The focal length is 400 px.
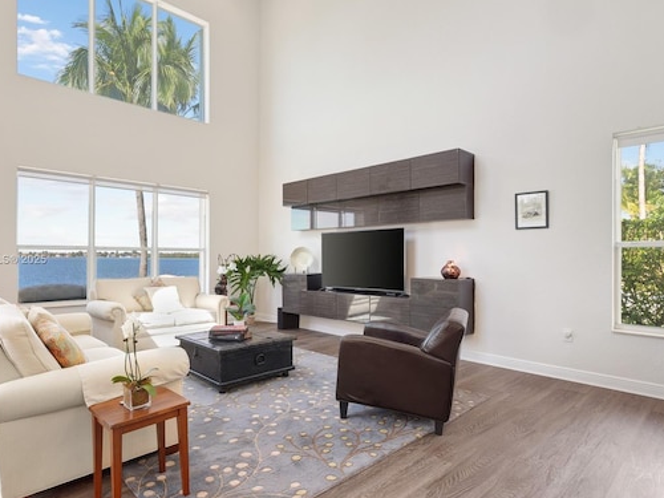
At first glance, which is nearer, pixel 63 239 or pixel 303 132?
pixel 63 239

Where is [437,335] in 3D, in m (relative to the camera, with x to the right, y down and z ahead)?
(0.69, 0.57, 2.71)

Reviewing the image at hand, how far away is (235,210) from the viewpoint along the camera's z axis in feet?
22.9

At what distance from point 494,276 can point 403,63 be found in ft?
9.67

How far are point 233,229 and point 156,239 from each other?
4.41ft

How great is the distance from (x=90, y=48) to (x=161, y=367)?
5.40 m

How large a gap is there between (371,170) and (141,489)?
424cm

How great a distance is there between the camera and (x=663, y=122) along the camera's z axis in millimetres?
3624

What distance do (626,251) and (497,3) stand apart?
114 inches

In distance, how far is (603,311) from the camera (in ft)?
12.7

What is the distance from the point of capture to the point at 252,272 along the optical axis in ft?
13.0

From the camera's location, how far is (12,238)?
4.65 metres

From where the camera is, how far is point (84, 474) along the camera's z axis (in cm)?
194

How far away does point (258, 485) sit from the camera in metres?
2.00

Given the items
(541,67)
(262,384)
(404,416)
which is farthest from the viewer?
(541,67)

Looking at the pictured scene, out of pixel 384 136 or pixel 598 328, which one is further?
pixel 384 136

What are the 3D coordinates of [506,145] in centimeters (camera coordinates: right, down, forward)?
(183, -109, 447)

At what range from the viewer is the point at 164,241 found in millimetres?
6151

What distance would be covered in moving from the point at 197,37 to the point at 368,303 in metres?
5.29

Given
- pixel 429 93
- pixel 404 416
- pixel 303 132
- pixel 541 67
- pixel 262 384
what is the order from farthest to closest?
pixel 303 132
pixel 429 93
pixel 541 67
pixel 262 384
pixel 404 416

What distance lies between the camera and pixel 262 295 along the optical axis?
7.19 m

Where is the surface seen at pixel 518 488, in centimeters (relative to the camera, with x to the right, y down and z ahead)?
(95, 123, 212)

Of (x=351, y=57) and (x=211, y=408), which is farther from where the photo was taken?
(x=351, y=57)
